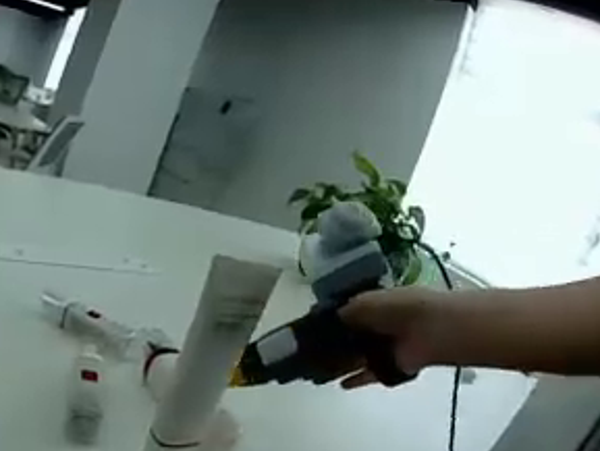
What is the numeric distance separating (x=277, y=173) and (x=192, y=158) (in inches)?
39.18

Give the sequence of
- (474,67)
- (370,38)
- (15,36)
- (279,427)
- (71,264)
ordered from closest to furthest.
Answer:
1. (279,427)
2. (71,264)
3. (474,67)
4. (370,38)
5. (15,36)

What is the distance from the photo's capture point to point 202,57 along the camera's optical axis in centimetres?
417.0

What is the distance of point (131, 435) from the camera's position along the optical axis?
12.86 inches

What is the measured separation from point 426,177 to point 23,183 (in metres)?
2.349

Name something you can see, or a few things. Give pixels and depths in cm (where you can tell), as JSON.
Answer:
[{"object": "tall white tube", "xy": [210, 352], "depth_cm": 28.6}, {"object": "potted plant", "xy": [366, 202]}, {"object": "red label", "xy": [84, 395], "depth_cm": 30.7}]

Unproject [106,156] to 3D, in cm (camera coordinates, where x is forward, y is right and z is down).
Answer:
(287.8, -133.6, -51.6)

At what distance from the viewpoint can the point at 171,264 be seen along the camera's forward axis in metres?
0.813

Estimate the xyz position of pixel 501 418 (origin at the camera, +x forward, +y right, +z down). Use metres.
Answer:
(0.826, 0.467, 0.386)

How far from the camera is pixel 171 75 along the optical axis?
9.893ft

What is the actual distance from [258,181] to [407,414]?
2953mm

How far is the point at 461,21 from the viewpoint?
264.9 cm

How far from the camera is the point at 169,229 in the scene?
3.499 feet

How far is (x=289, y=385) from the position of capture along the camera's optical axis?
559 mm

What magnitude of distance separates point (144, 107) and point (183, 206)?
6.114 ft

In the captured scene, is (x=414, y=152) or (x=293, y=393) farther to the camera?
(x=414, y=152)

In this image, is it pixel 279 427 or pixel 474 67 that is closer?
pixel 279 427

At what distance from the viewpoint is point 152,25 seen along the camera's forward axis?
2768 mm
